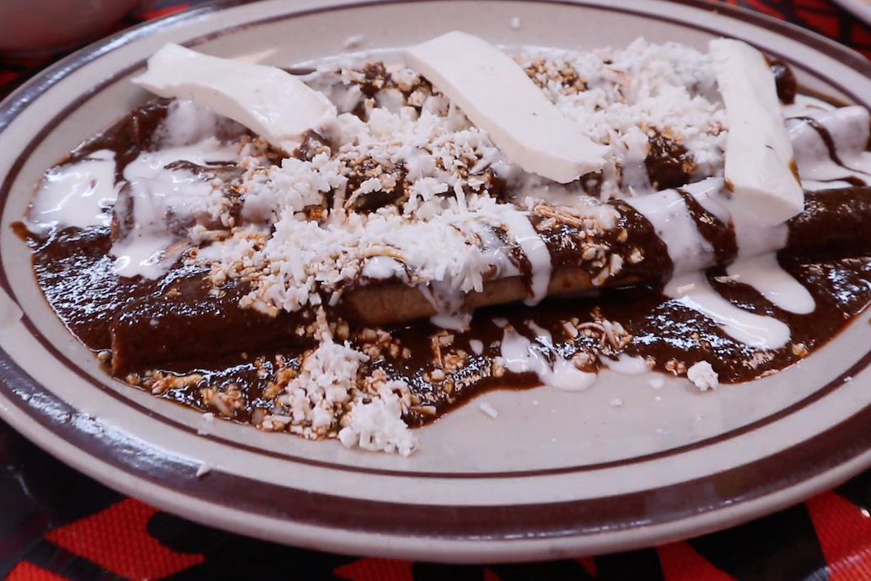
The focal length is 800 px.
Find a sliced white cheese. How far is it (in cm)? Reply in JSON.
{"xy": [507, 107], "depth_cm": 21.0}
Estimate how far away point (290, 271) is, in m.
0.177
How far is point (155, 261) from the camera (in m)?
0.192
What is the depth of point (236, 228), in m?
0.197
